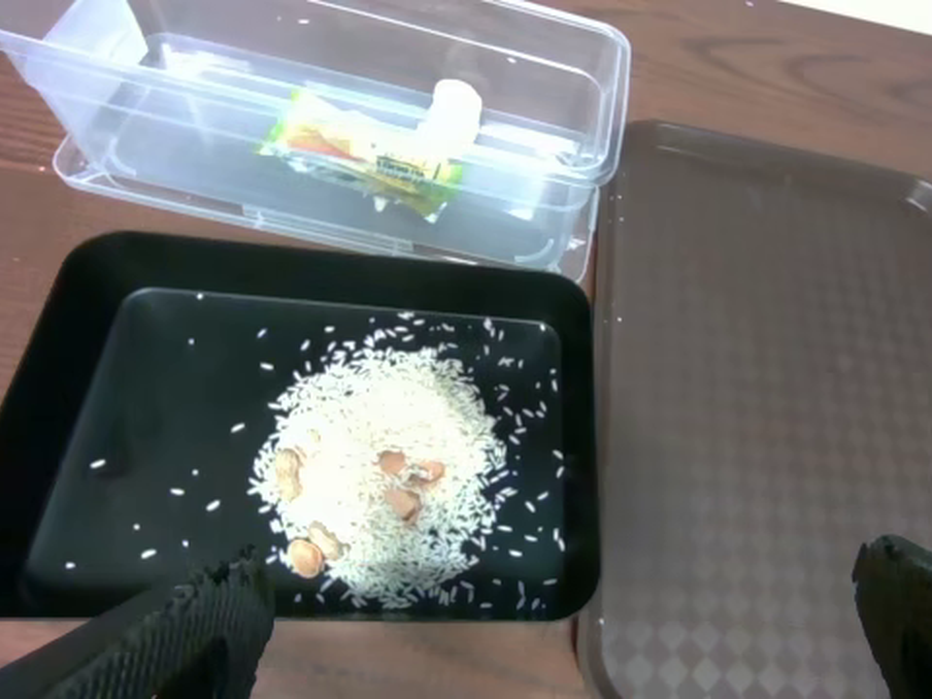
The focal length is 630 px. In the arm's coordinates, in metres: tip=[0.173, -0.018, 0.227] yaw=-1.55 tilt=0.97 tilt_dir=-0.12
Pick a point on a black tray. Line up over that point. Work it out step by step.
Black tray: pixel (131, 397)
Going straight down, the gripper lands at: (453, 657)
Gap right in the picture ≈ -0.177 m
Gap up in the picture ≈ 0.118 m
Picture right, in the arm's axes = (cos(yaw), sin(yaw)) = (cos(-1.55), sin(-1.55)) = (0.021, -1.000)
Picture up, in the arm's axes = (-sin(yaw), cos(yaw)) = (1.000, 0.021)
Move = gap right · picture right + gap up · picture up = -0.177 · (0.021, -1.000) + 0.118 · (1.000, 0.021) = (0.114, 0.179) m
New position = tip + move = (0.173, -0.018) + (0.114, 0.179) = (0.287, 0.161) m
Distance to move = √(0.114² + 0.179²) = 0.212 m
Lined up already (within 0.02 m)? 0.212 ≥ 0.02, so no
